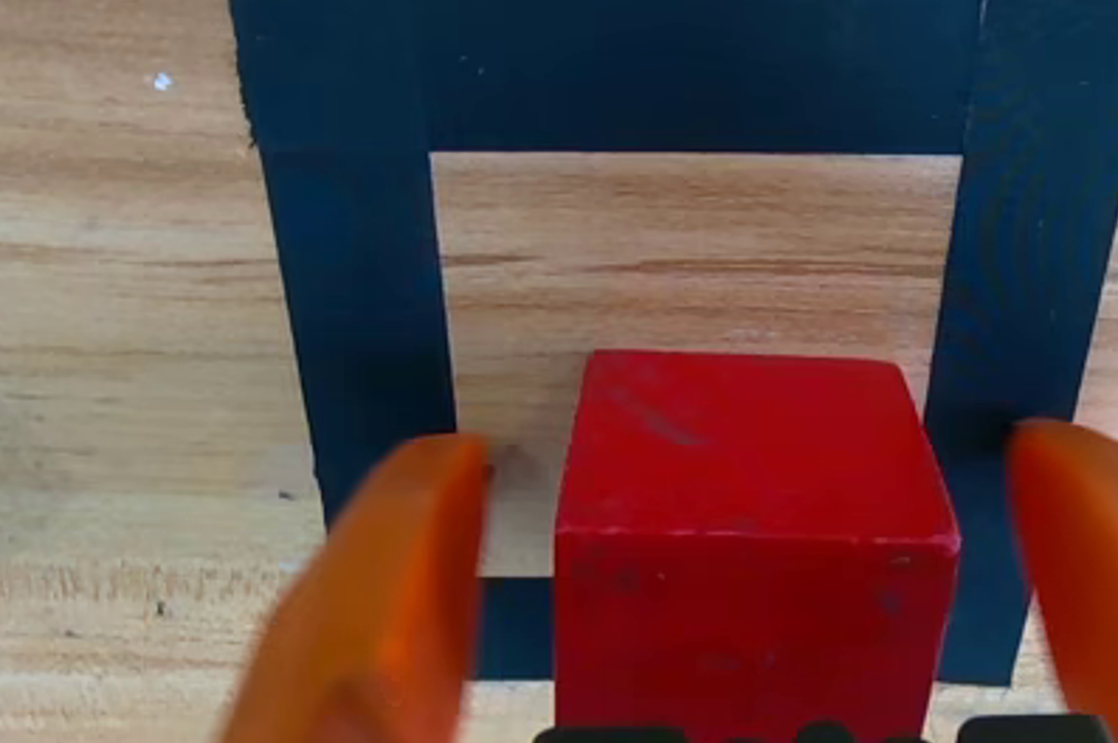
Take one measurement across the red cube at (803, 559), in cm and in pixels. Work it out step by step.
Actual size ≈ 3.9 cm
Edge pixels: (555, 549), (954, 566)
Size in the image = √((954 − 555)² + (566 − 549)²) = 399 px
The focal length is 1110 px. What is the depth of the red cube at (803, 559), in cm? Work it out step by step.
Distance = focal length × actual size ÷ size in the image = 1110 × 3.9 ÷ 399 = 10.8 cm
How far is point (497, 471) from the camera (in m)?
0.151
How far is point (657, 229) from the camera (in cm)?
13.4
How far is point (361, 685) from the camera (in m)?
0.094
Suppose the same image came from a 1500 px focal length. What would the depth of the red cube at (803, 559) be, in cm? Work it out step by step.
Distance = focal length × actual size ÷ size in the image = 1500 × 3.9 ÷ 399 = 14.7 cm
